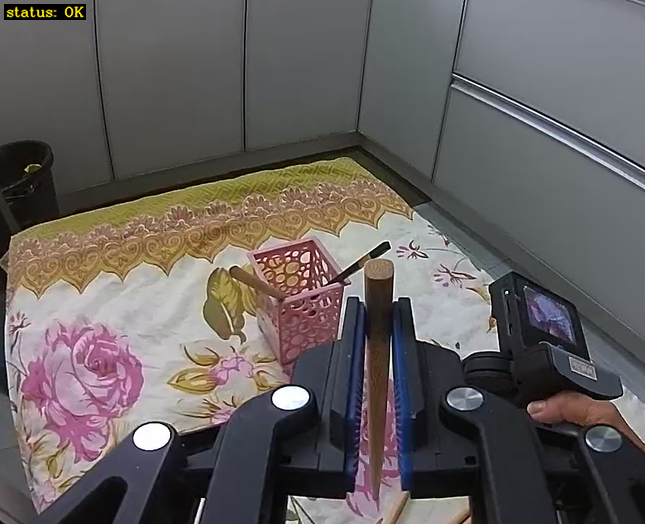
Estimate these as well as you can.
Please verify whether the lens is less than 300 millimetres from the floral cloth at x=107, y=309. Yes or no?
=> No
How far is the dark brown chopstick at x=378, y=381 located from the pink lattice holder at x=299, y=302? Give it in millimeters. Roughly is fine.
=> 276 millimetres
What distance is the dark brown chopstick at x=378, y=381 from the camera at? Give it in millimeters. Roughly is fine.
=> 133 millimetres
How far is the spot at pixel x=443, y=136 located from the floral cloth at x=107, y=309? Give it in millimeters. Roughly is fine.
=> 938 millimetres
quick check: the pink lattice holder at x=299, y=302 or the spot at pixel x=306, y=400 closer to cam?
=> The spot at pixel x=306, y=400
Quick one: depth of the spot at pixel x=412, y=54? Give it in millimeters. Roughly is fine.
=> 1112 millimetres
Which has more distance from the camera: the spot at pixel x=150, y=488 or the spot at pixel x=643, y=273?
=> The spot at pixel x=643, y=273
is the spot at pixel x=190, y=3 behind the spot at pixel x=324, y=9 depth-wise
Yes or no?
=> No
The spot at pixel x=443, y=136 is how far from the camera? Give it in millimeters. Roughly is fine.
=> 1117 millimetres
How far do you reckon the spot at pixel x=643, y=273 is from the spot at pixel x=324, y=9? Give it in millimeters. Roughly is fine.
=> 1073 millimetres
